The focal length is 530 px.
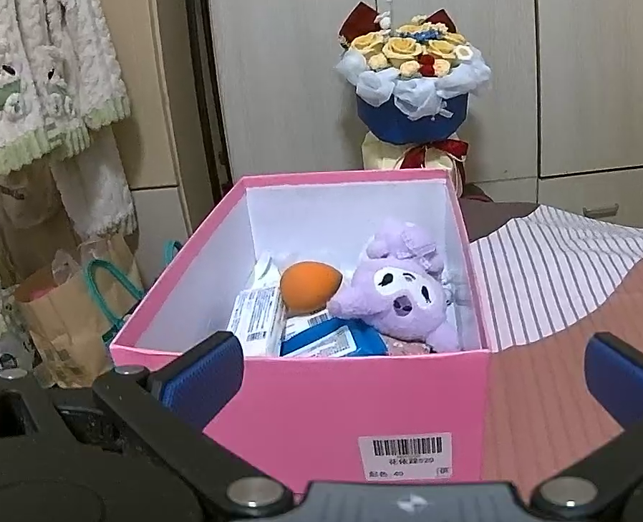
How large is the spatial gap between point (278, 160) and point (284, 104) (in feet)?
0.425

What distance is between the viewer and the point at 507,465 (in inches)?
12.25

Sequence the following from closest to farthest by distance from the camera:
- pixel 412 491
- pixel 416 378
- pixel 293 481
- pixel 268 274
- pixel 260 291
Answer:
1. pixel 412 491
2. pixel 416 378
3. pixel 293 481
4. pixel 260 291
5. pixel 268 274

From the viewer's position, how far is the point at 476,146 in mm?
1164

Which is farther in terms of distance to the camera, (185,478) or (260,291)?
(260,291)

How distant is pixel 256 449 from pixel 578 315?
31.3 centimetres

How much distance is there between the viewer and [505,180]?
1.197m

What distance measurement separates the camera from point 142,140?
1.291 m

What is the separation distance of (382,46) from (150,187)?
2.490 feet

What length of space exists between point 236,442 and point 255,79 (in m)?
0.956

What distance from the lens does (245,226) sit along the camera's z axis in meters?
0.535

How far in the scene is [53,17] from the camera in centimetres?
97.9

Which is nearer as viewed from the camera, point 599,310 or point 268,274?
point 599,310

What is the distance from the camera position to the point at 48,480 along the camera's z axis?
0.210ft

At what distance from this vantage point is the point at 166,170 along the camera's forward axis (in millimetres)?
1324

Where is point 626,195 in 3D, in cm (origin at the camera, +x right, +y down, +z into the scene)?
(77.9, -16.1, 121.0)

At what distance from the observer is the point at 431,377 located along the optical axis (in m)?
0.254

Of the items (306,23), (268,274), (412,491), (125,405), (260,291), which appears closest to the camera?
(412,491)

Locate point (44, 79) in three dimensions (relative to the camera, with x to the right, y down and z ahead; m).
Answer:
(-0.592, -0.355, 0.964)

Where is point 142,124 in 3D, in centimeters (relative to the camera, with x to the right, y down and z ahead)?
(-46.2, -33.2, 127.1)

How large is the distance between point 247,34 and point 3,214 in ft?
2.933

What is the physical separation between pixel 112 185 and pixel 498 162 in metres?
0.950

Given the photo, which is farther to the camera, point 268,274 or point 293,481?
point 268,274
